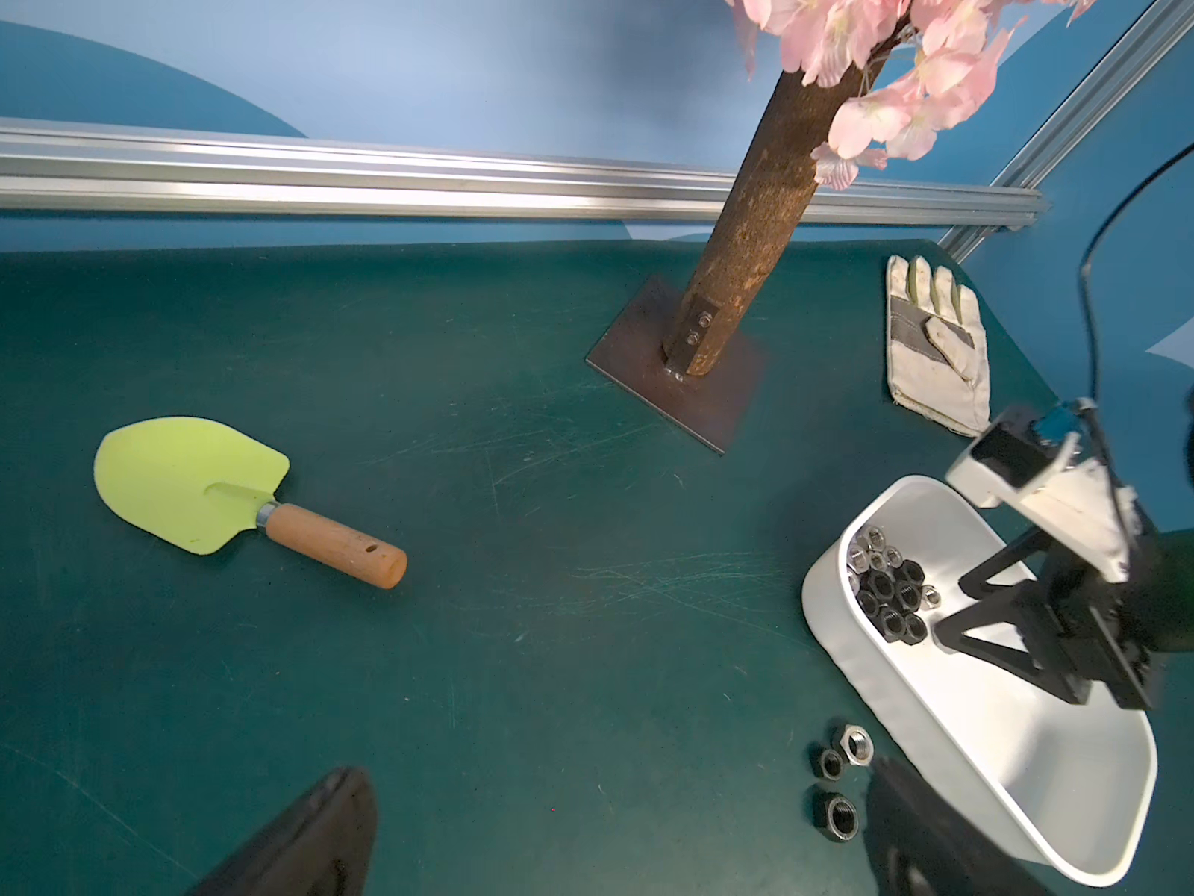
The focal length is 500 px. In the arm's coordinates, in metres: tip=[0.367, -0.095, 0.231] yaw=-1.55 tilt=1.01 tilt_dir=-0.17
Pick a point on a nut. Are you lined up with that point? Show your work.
Nut: at (858, 751)
Going straight down, the gripper lands at: (505, 783)
Offset right in the picture ~ 0.237 m
Offset up in the picture ~ 0.016 m
Picture right, in the arm's axes = (cos(yaw), sin(yaw)) = (cos(-1.55), sin(-1.55)) = (0.021, -1.000)
Picture up, in the arm's axes = (-sin(yaw), cos(yaw)) = (1.000, 0.021)
Move = offset right * picture right + offset up * picture up = 0.237 * (0.021, -1.000) + 0.016 * (1.000, 0.021) = (0.021, -0.237) m
New position = tip + move = (0.367, -0.095) + (0.021, -0.237) = (0.388, -0.332) m
Length of the move = sqrt(0.021**2 + (-0.237)**2) = 0.238 m
Lined up (within 0.02 m)? 0.238 >= 0.02, so no
